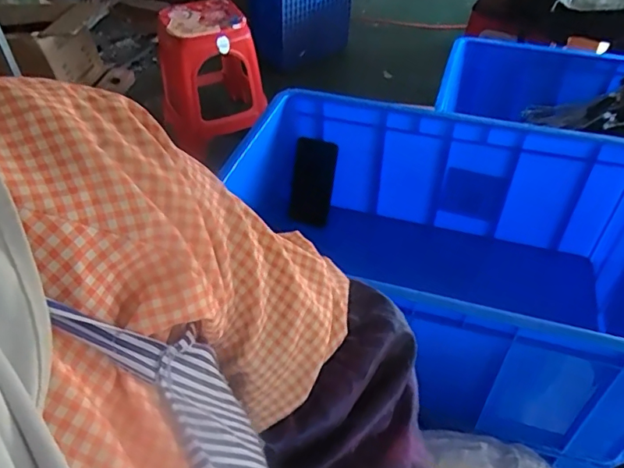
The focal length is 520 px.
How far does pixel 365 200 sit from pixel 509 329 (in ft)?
1.636

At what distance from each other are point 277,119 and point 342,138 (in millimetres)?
131

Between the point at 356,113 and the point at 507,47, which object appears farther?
the point at 507,47

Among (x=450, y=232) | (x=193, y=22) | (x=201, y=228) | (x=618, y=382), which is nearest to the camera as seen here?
(x=201, y=228)

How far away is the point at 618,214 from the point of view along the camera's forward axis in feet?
2.824

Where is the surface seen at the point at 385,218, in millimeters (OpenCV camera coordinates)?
(145, -30, 1027)

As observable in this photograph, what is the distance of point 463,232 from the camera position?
1010 millimetres

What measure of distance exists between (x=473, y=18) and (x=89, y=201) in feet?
6.431

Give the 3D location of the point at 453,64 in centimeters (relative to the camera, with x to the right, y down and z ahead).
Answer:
(38.8, -46.5, 143.3)

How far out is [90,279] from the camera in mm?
203

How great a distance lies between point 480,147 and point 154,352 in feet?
2.535

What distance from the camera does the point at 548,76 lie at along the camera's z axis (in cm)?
153.1

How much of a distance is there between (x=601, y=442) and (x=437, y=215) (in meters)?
0.477

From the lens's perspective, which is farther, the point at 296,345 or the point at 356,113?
the point at 356,113

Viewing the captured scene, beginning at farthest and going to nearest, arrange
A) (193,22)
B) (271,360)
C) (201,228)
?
(193,22) > (271,360) > (201,228)

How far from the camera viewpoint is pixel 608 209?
2.868ft

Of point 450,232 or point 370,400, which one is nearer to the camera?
point 370,400

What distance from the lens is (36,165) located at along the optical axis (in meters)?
0.203

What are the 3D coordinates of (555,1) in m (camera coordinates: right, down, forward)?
(0.751, -0.715, 1.608)

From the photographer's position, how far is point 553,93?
151.8 cm

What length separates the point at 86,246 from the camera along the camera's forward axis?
202mm

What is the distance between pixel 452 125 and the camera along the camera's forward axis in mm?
878

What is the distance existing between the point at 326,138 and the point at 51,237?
2.619ft
